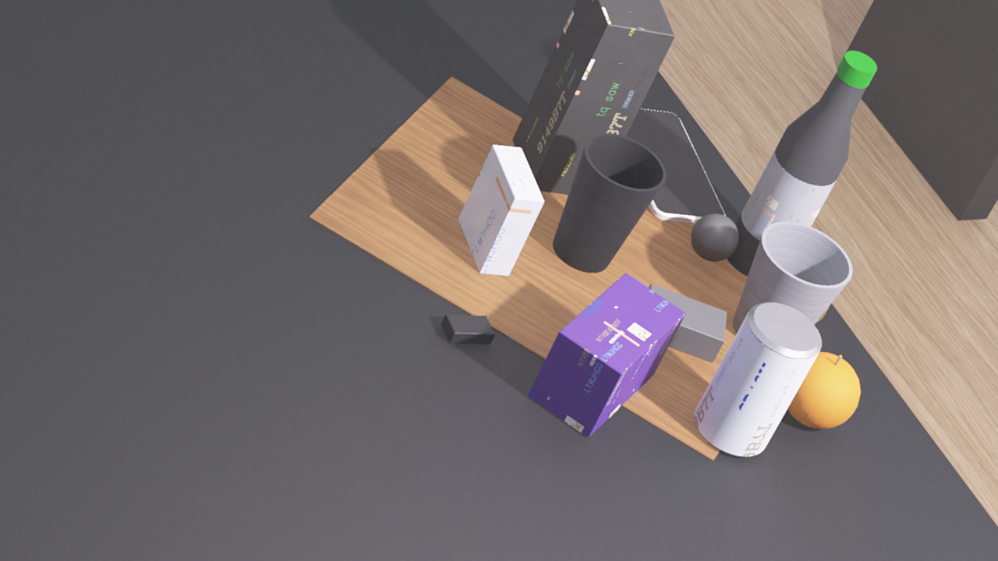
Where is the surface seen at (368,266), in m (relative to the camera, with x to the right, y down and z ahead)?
(-0.109, -0.011, 2.735)

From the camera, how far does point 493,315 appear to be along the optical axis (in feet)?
9.002

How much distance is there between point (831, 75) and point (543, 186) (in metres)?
1.662

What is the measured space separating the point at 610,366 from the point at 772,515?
19.0cm

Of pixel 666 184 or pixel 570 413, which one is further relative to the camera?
pixel 666 184

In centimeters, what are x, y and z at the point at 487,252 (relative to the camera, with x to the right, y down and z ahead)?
(-1.0, -2.4, 277.1)

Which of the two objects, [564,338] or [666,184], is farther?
[666,184]

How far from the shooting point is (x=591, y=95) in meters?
2.841

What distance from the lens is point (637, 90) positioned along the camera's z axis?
2.849 meters

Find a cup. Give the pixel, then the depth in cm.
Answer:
(606,200), 277.9 cm

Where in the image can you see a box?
(592, 84)

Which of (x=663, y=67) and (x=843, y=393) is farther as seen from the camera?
(x=663, y=67)

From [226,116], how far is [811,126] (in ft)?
1.662

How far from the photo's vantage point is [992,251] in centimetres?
430.9

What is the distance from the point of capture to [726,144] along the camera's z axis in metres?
4.272

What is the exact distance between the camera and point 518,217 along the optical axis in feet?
9.015

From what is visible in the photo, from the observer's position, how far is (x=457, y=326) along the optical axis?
8.847 feet

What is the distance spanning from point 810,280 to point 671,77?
4.965ft

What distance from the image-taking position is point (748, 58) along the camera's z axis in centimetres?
445.3
